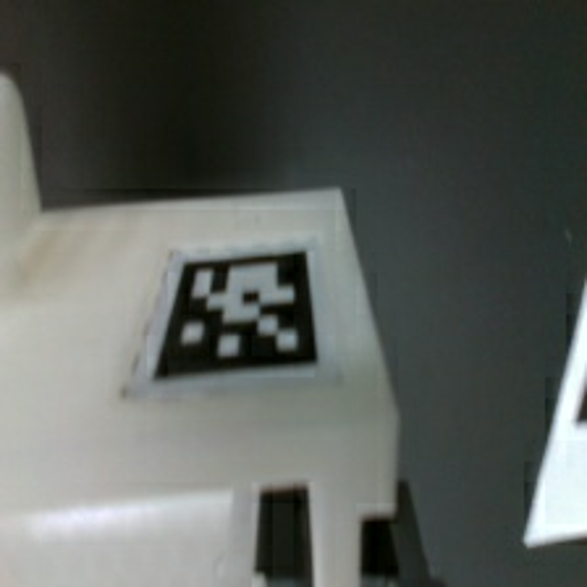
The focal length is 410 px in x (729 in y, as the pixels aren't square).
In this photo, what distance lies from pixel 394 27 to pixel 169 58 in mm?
75

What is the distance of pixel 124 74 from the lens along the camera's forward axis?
0.434 ft

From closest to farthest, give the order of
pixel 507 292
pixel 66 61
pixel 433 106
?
pixel 66 61 < pixel 433 106 < pixel 507 292

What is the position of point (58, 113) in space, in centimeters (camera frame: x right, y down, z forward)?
(-7.6, -3.1, 13.3)

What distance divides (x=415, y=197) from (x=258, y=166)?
0.205 feet

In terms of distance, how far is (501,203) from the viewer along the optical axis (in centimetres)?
17.0

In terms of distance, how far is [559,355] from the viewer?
20.2 cm

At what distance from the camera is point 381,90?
148 mm

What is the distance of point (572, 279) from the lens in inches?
7.40

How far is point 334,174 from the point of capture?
155mm

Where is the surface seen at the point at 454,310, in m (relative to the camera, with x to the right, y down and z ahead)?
(0.070, 0.005, 0.184)

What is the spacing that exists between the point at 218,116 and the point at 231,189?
16 mm

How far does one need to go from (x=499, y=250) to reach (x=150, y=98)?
142mm

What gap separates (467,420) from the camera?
20.7cm

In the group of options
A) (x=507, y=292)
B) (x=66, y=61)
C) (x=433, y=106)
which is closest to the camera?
(x=66, y=61)

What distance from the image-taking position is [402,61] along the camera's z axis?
5.74 inches

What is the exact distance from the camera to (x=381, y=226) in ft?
0.541

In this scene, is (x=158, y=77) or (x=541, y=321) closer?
(x=158, y=77)

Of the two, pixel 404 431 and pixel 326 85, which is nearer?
pixel 326 85

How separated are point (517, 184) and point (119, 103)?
151mm

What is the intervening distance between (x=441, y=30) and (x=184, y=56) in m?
0.087

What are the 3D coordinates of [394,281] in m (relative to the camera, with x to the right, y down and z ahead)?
(0.041, -0.002, 0.174)
